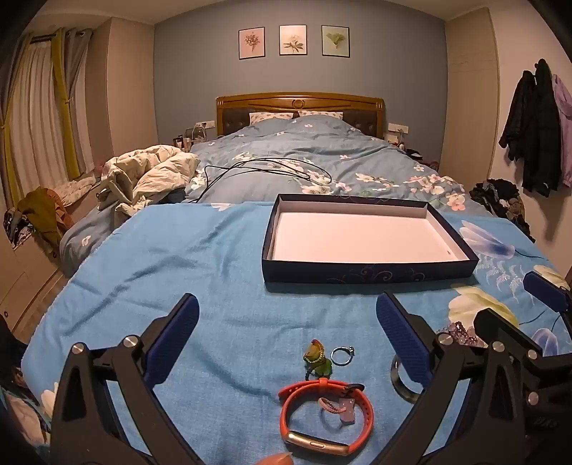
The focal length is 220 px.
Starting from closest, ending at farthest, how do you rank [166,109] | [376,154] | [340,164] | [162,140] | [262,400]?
[262,400], [340,164], [376,154], [166,109], [162,140]

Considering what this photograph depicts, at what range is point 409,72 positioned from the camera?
1665mm

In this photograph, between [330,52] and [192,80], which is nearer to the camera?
[330,52]

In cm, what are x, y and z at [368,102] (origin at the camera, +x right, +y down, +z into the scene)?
(85.5, -135.7, 192.6)

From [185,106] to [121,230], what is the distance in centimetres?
253.8

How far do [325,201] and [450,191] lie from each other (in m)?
0.703

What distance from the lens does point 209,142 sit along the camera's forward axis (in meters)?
1.670

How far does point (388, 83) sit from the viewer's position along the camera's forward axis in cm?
180.1

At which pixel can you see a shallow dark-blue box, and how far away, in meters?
[368, 274], 0.234 meters

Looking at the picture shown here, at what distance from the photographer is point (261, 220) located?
0.370 metres

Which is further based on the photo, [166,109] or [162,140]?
[162,140]

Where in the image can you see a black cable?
[272, 168]

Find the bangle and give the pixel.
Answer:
(400, 383)

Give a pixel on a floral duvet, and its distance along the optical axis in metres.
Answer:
[304, 150], 1.120 metres

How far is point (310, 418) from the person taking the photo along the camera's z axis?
0.390 ft

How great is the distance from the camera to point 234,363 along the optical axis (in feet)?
0.522

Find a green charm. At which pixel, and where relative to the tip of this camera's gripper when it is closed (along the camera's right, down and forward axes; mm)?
[316,360], offset (24, 68, 23)

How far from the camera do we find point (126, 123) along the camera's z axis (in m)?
1.729

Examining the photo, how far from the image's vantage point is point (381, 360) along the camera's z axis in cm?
15.8

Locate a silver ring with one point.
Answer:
(342, 355)

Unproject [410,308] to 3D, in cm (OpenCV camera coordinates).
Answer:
(13.5, 8.5, 20.4)

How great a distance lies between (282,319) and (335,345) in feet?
0.190

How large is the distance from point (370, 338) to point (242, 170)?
2.160ft
